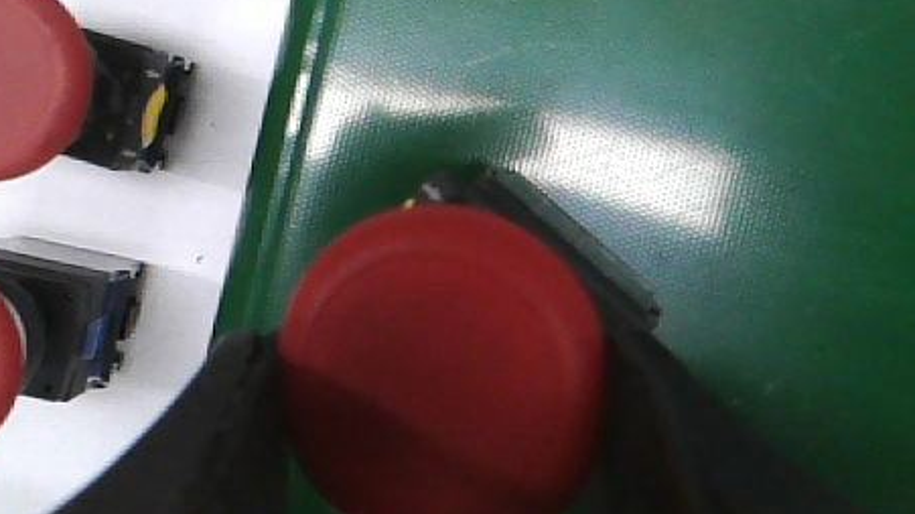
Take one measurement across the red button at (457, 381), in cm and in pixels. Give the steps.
Actual size ≈ 3.7 cm
Endpoints: (287, 381), (603, 381)
Size in pixels = 603 - 287 = 316 px
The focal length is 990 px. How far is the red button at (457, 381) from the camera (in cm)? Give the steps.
Depth = focal length * actual size / size in pixels = 990 * 3.7 / 316 = 11.6 cm
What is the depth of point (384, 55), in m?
0.18
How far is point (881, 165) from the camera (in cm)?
18.2
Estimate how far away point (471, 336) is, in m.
0.11
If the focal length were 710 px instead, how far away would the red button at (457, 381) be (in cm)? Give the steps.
Depth = focal length * actual size / size in pixels = 710 * 3.7 / 316 = 8.3 cm
